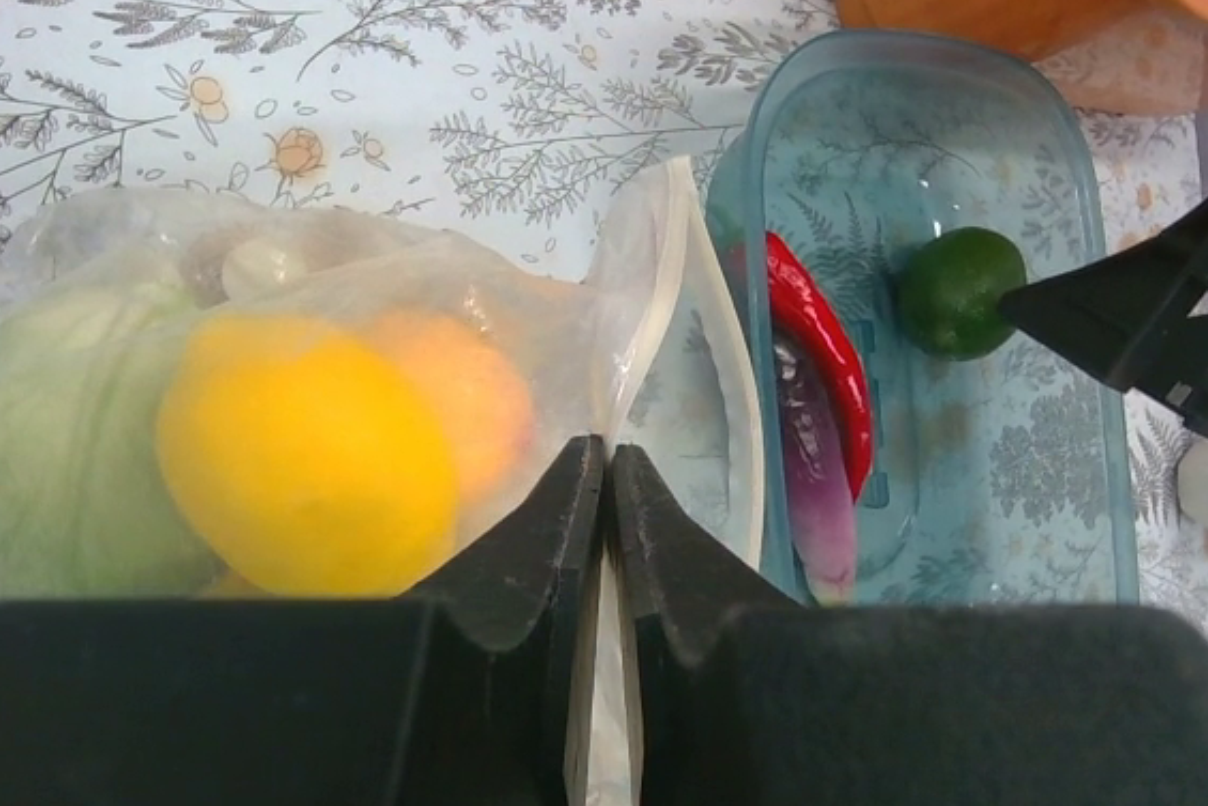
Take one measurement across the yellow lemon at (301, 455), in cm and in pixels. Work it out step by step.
True size ≈ 7.8 cm
Opposite edges: (159, 455), (450, 455)
Apparent size = 450 - 159 = 291 px
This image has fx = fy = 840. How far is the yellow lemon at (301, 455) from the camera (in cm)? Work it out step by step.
Distance = focal length · true size / apparent size = 840 · 7.8 / 291 = 22.5 cm
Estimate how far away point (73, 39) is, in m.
0.292
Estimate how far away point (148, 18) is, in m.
0.304
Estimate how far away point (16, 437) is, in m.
0.222
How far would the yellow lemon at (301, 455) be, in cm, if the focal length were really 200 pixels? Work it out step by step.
Distance = focal length · true size / apparent size = 200 · 7.8 / 291 = 5.4 cm
